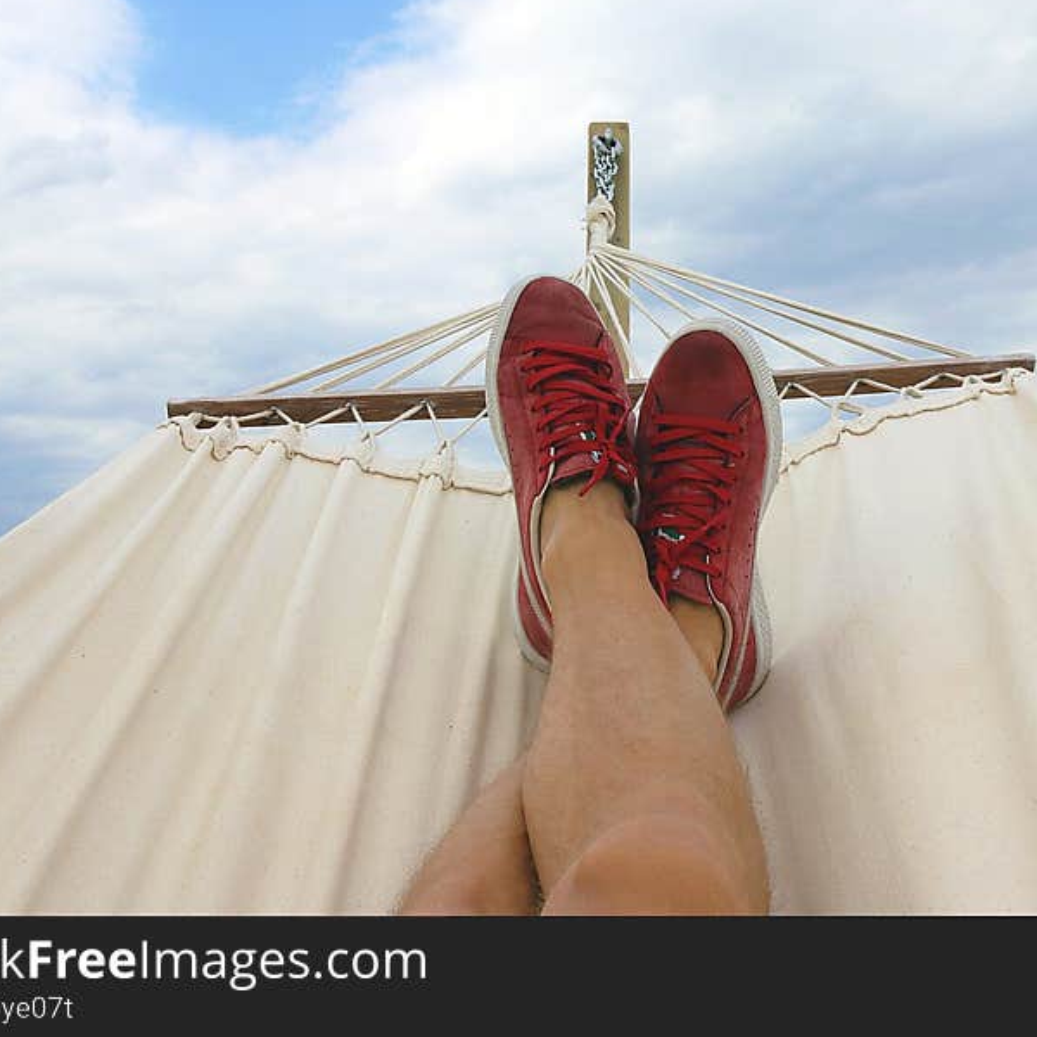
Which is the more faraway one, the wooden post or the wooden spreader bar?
Comparing the wooden post with the wooden spreader bar, the object at greater depth is the wooden post.
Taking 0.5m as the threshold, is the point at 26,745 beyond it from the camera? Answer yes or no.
yes
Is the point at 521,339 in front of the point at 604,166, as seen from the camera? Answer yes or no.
yes
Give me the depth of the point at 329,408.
The point at 329,408 is at a depth of 1.58m.
